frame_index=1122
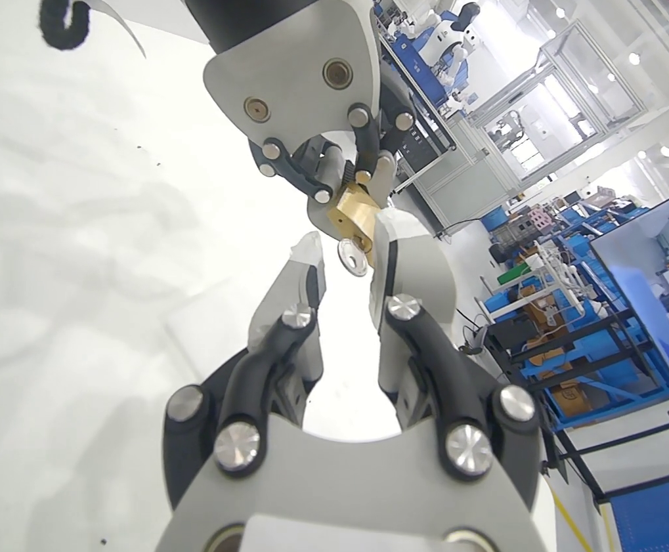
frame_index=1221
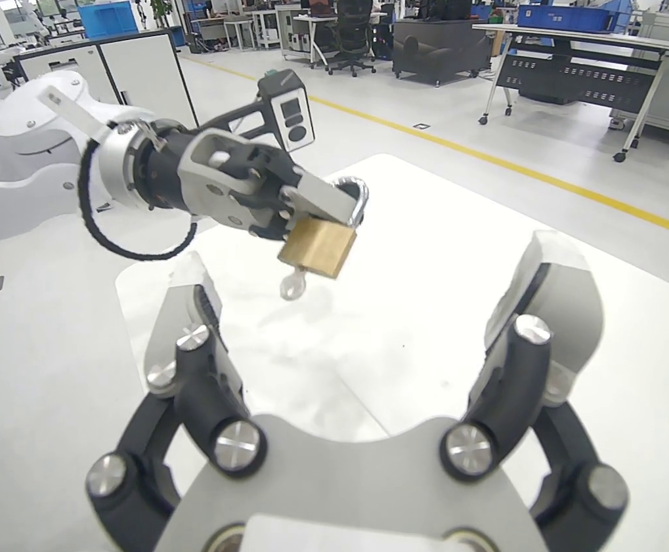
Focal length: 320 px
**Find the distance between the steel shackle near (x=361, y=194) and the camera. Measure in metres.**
I'd estimate 0.22 metres.

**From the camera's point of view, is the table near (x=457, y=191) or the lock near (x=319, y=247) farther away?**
The table is further away.

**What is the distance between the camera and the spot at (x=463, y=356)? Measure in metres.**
Around 0.36 metres.

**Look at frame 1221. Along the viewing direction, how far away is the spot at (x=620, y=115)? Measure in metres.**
It's about 2.30 metres away.

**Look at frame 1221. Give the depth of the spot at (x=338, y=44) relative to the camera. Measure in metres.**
About 4.58 metres.

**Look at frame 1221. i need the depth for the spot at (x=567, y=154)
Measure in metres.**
Somewhere near 2.10 metres.

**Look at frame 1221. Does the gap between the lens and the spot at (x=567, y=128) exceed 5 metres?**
no

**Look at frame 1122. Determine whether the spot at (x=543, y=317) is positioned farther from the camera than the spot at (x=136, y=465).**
yes

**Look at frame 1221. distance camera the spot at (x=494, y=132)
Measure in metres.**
I'd estimate 2.50 metres.

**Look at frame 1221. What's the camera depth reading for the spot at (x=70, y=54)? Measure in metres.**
It's 1.86 metres away.

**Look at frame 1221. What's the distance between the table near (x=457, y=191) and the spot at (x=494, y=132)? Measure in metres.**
Looks like 2.46 metres.

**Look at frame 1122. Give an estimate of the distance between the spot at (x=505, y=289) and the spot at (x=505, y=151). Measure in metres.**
About 1.51 metres.

